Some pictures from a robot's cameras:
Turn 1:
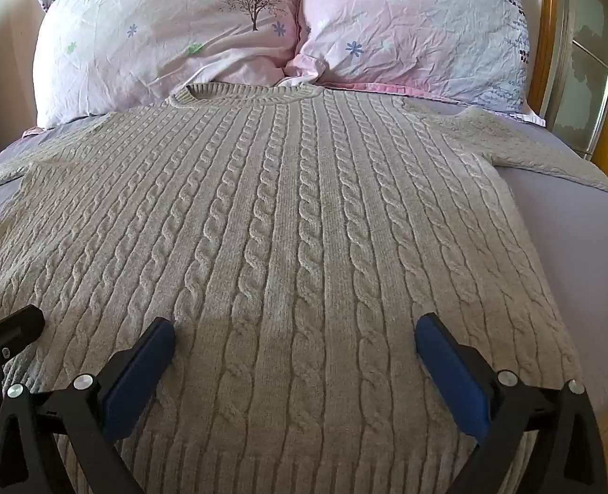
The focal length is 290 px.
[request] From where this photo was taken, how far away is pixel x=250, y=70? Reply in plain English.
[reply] Pixel x=250, y=70 sits 36 centimeters from the camera.
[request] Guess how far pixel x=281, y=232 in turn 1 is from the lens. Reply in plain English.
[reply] The depth of pixel x=281, y=232 in turn 1 is 16 centimeters.
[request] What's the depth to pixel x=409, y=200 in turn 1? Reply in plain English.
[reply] The distance from the camera to pixel x=409, y=200 in turn 1 is 18 centimeters.
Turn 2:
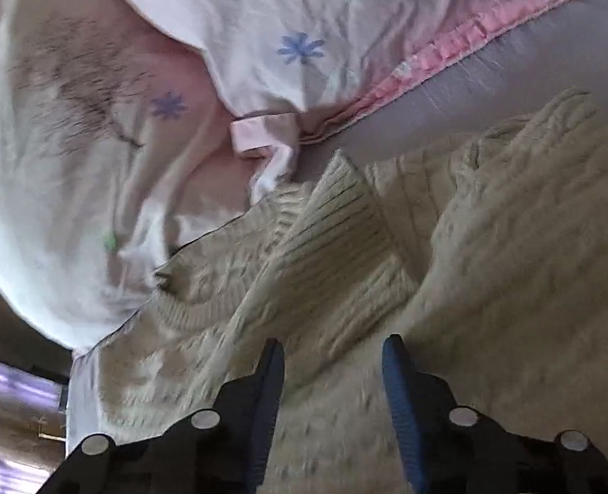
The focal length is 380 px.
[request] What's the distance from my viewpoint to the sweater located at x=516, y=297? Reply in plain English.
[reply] The sweater located at x=516, y=297 is at a depth of 10 centimeters.
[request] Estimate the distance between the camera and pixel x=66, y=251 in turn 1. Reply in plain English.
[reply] The camera is separated from pixel x=66, y=251 in turn 1 by 14 centimeters.
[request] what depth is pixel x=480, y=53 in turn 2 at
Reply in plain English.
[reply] Measured from the camera, pixel x=480, y=53 in turn 2 is 19 centimeters away.
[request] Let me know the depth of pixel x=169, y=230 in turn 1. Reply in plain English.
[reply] Judging by eye, pixel x=169, y=230 in turn 1 is 16 centimeters from the camera.
